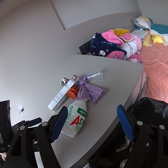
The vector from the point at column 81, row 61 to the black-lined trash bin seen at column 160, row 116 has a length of 52 cm.
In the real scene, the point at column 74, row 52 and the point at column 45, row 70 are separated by 25 cm, point to point.
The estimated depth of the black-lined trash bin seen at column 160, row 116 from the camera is 22 cm.
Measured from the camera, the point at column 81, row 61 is 50 cm away.
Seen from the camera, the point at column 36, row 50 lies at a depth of 42 cm.
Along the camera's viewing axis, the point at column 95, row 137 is 19 cm out.
